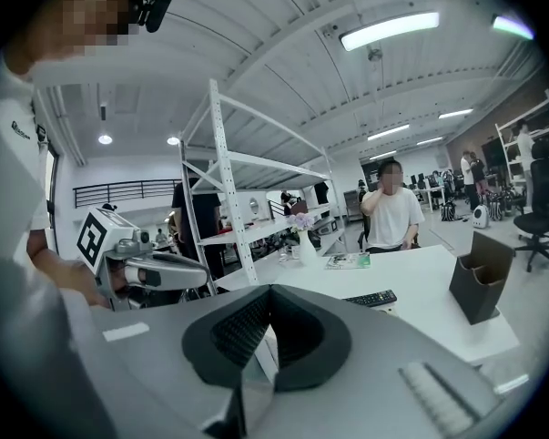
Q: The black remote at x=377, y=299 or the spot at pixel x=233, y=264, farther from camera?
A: the spot at pixel x=233, y=264
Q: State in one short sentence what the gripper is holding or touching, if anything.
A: The gripper doesn't appear to be holding anything.
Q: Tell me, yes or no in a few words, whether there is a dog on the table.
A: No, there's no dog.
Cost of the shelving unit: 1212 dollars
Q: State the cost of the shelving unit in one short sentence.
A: The shelving unit costs 1212 dollars.
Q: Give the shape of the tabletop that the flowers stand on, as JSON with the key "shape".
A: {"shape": "rectangular"}
